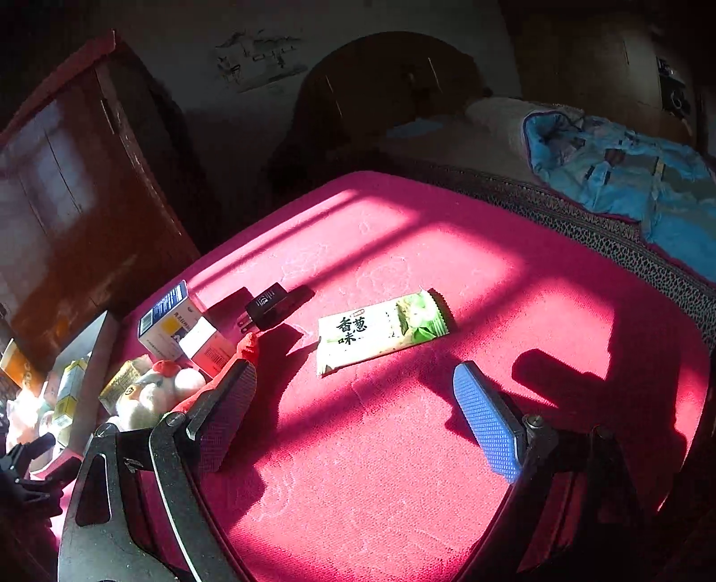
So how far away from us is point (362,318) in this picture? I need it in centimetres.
20.3 cm

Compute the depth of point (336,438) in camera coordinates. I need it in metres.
0.154 m

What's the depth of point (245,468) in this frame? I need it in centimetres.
15.1 cm

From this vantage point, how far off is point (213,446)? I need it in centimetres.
7.0 cm

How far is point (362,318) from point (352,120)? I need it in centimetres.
174.9 cm

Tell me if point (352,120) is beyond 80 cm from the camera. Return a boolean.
true

